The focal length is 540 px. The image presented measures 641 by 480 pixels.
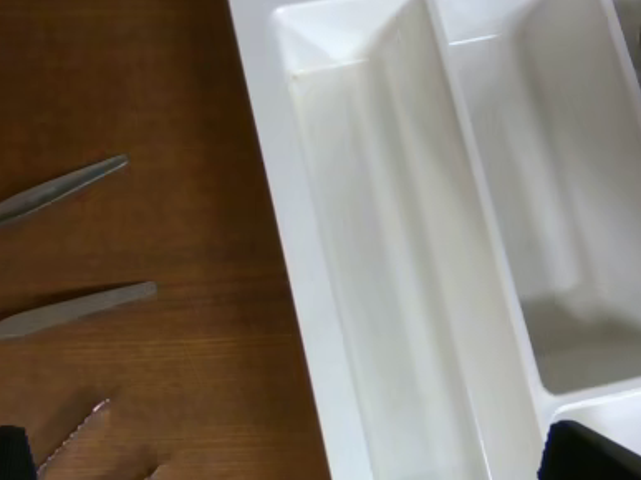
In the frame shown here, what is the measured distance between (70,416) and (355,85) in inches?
8.99

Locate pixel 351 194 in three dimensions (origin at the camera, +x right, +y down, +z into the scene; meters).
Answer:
(0.016, -0.024, 0.289)

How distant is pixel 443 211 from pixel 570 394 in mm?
106

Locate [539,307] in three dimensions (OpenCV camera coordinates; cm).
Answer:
(11.4, 3.5, 28.5)

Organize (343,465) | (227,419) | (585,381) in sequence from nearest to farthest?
(343,465)
(585,381)
(227,419)

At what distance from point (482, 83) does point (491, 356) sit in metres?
0.150

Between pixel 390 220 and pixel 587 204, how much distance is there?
10.4cm

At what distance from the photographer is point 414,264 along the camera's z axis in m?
0.285

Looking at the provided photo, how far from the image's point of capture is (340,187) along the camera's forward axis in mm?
289

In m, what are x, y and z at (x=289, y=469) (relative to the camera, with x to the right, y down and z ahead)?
(-0.016, 0.114, 0.261)

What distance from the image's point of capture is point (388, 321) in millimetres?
278

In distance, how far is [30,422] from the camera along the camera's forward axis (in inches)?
10.06

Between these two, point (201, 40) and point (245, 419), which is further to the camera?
point (201, 40)

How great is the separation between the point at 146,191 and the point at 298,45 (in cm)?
10.9

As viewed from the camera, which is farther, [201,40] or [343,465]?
[201,40]

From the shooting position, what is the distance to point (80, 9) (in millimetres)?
299

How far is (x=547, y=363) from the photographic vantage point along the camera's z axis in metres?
0.271

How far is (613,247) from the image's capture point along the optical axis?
0.279 meters

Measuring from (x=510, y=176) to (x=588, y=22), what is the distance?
8.1 cm

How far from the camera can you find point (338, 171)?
29.0cm

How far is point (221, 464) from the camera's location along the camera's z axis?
259mm

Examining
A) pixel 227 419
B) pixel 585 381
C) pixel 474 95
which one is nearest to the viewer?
pixel 585 381

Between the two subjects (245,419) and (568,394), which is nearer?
(568,394)
